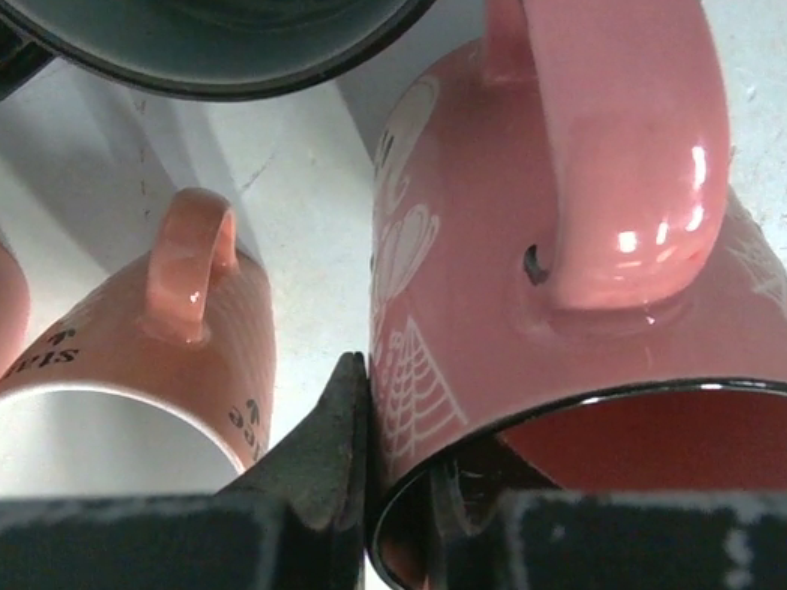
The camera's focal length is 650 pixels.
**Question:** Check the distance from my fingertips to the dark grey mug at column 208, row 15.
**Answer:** 8.5 cm

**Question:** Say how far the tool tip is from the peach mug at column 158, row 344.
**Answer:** 5.8 cm

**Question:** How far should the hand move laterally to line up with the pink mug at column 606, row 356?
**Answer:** 2.5 cm to the right

